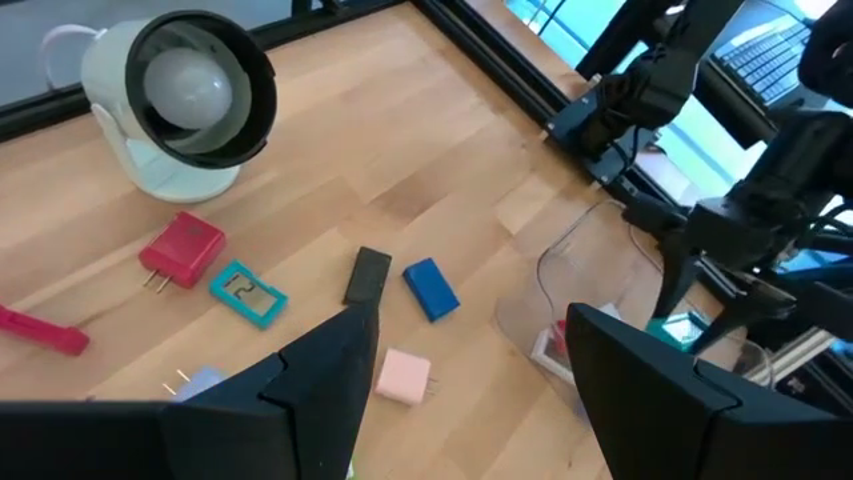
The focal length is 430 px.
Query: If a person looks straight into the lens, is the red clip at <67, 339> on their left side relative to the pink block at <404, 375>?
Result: no
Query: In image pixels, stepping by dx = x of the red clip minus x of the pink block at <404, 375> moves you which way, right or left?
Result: left
